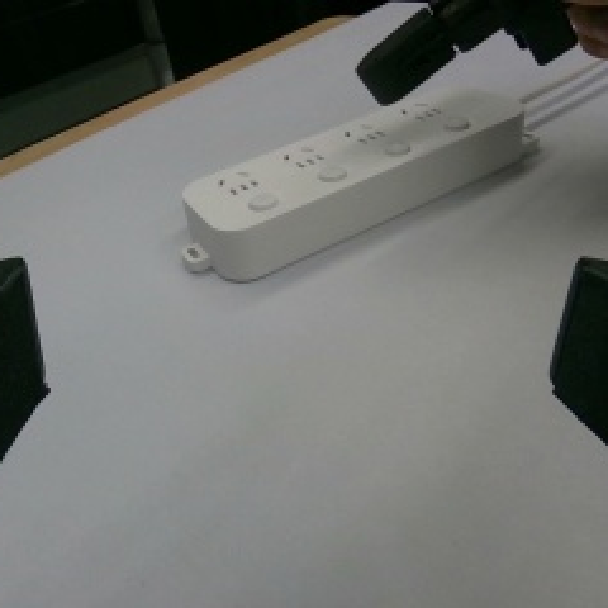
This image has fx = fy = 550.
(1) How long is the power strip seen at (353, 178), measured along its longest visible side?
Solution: Best guess, 0.205m.
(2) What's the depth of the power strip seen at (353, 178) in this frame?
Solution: Roughly 0.287m from the viewpoint.
